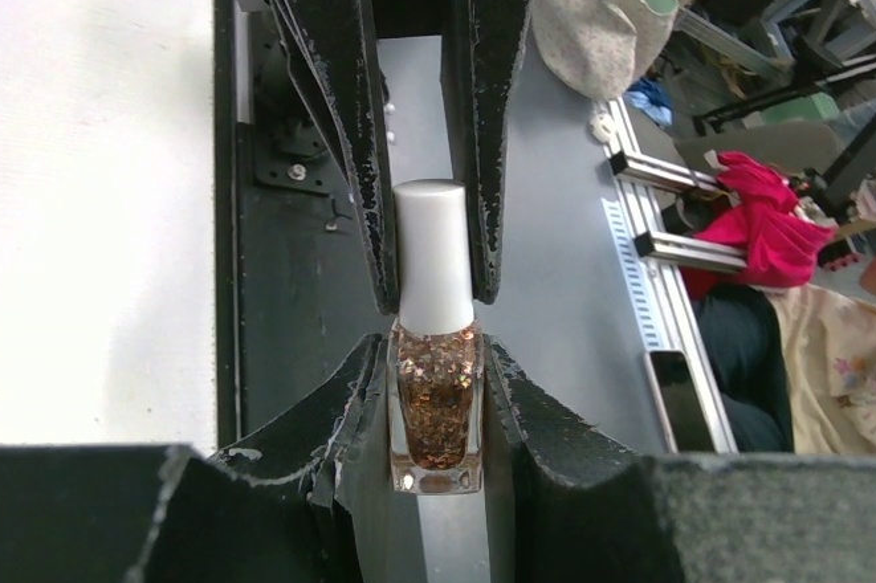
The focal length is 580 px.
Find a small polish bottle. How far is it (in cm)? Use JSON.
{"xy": [435, 362], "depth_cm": 12.2}
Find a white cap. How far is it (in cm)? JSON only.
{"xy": [435, 306], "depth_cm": 12.3}
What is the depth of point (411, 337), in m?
0.126
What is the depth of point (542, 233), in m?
0.657
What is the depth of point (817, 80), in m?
2.943
